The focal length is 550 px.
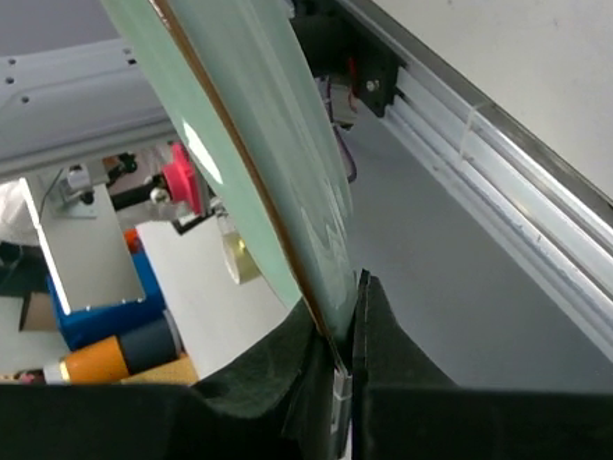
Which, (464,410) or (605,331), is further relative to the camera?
(605,331)

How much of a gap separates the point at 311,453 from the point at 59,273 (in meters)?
0.988

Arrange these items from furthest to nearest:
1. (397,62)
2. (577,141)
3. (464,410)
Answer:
(397,62)
(577,141)
(464,410)

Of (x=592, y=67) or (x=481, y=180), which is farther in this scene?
(x=481, y=180)

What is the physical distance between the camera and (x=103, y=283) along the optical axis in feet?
3.402

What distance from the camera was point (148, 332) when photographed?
2652mm

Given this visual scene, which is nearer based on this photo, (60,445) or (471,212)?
(60,445)

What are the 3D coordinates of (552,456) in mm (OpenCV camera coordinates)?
(14, 13, 30)

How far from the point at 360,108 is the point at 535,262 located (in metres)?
0.269

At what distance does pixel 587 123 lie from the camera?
1.058ft

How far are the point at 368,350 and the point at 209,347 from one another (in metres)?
2.222

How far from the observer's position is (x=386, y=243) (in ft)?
2.099

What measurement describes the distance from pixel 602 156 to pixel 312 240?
286 mm

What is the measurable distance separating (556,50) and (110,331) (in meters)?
2.683

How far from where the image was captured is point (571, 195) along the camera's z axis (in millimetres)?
351

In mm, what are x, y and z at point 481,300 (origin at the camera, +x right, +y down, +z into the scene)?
(161, 65, 492)

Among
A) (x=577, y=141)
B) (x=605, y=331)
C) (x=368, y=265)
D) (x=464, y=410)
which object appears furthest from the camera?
(x=368, y=265)

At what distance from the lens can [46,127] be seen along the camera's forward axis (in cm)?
46.9

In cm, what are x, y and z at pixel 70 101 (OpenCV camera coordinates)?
(-18.9, -10.5, 46.0)

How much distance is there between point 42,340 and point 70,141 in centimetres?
220.0

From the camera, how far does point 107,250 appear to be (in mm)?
1082

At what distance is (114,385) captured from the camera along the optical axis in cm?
3.5

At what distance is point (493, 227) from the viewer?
43.9 cm
